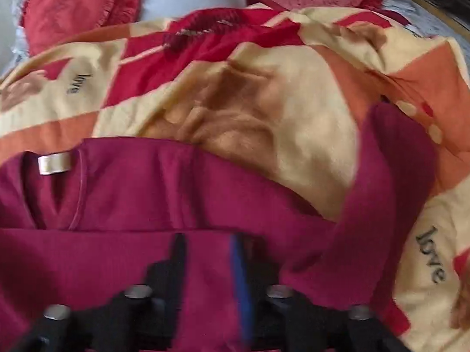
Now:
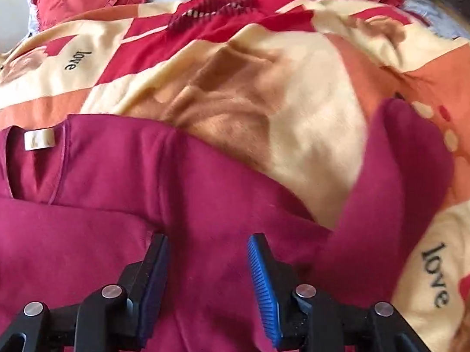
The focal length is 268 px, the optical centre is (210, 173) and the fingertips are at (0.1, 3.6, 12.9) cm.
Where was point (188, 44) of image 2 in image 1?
[188, 65]
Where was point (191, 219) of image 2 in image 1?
[214, 225]
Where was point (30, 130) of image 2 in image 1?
[44, 155]
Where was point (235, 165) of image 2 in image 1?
[250, 175]
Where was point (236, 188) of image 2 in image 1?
[252, 195]
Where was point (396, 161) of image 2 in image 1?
[385, 160]
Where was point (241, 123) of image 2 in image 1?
[249, 138]
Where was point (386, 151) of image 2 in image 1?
[376, 152]
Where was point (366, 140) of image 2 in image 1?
[358, 143]
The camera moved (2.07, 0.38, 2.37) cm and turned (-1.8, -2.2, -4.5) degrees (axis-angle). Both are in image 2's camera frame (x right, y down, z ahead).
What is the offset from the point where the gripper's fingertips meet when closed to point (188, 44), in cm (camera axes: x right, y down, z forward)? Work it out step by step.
In image 1: (188, 65)
Lens distortion: too large to triangulate
Estimated depth ≈ 25.4 cm
Right of the camera ≈ -2.3 cm
Down from the camera ≈ -13.4 cm
From the fingertips = (right, down, depth) - fingertips = (-2.3, -13.4, 25.4) - (0.1, 3.6, 12.9) = (-2.4, -17.0, 12.5) cm
Between the fingers? no
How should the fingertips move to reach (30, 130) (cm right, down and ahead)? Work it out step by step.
In image 1: (44, 155)
Lens distortion: too large to triangulate
Estimated depth ≈ 23.0 cm
Right of the camera ≈ -18.8 cm
Down from the camera ≈ -4.4 cm
From the fingertips = (right, down, depth) - fingertips = (-18.8, -4.4, 23.0) - (0.1, 3.6, 12.9) = (-18.9, -8.0, 10.1) cm
Between the fingers? no
